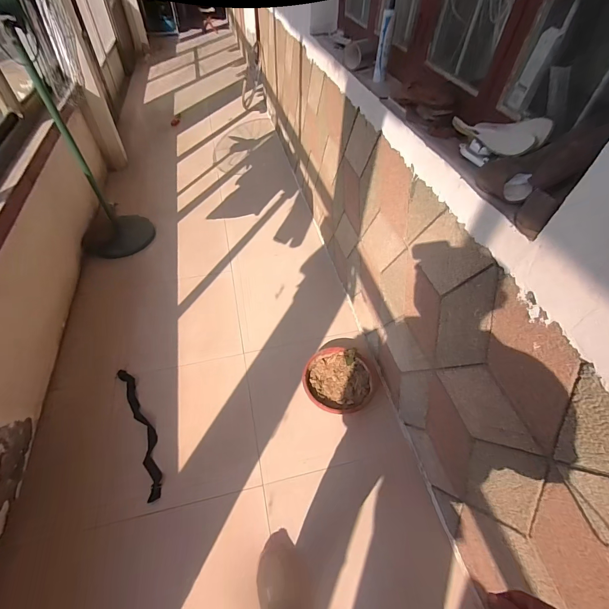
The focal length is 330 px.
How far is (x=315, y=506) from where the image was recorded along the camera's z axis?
118.5 centimetres

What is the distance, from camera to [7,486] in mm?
1120

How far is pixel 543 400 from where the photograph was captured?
2.212ft

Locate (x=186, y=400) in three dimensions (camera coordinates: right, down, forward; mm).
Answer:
(-529, 428, 1438)

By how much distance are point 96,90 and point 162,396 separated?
6.618ft

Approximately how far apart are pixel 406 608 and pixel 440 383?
70.1 centimetres

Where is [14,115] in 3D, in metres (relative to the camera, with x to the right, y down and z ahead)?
(-1.386, -0.898, 1.552)

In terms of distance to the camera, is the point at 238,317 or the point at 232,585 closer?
the point at 232,585

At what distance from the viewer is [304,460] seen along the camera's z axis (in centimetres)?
126.0

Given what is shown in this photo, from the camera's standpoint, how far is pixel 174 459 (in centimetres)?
127.4

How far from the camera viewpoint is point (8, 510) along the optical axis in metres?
1.104

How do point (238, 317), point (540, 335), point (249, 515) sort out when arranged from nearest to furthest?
1. point (540, 335)
2. point (249, 515)
3. point (238, 317)

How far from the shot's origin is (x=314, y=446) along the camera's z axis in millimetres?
1285

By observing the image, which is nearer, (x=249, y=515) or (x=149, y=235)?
(x=249, y=515)

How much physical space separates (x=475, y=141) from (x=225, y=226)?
1.688 meters

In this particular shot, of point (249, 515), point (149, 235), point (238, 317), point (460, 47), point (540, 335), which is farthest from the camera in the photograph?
point (149, 235)

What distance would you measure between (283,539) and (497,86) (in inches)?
59.26

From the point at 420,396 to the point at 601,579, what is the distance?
641mm

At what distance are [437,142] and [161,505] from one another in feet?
4.933

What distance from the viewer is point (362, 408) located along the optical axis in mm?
1342

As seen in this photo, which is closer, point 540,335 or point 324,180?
point 540,335

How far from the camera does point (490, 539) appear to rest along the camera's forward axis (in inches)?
34.70

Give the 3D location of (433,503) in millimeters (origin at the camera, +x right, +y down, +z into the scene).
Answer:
(461, 714, 1159)
